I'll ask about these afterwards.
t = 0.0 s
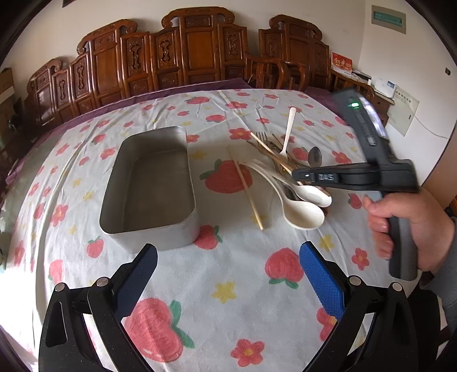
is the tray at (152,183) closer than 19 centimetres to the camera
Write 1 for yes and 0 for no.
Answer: 0
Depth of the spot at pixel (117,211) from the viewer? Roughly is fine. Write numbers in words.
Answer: Twenty-one centimetres
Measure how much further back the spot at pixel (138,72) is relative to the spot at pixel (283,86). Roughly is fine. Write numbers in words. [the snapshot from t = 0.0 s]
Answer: Eighteen centimetres
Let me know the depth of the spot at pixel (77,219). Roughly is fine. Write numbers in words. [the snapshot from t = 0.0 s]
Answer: Twenty-two centimetres
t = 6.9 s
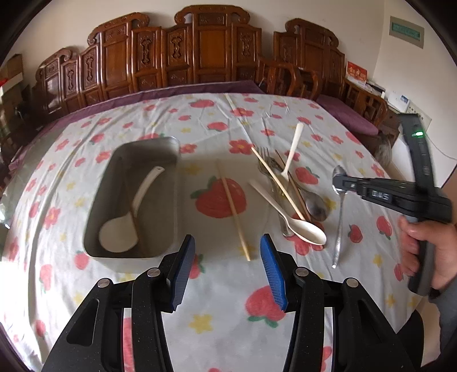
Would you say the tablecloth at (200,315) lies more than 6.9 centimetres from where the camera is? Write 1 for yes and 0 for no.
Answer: 1
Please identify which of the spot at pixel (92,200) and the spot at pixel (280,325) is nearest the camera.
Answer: The spot at pixel (280,325)
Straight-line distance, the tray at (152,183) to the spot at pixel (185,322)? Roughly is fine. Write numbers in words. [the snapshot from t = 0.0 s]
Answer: Twenty-two centimetres
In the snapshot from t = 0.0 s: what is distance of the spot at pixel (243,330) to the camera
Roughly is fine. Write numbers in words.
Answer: Fifteen centimetres
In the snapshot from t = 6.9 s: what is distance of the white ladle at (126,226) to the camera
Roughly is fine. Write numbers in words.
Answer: Twenty centimetres
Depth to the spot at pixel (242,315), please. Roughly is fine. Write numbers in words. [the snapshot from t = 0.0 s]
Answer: Sixteen centimetres
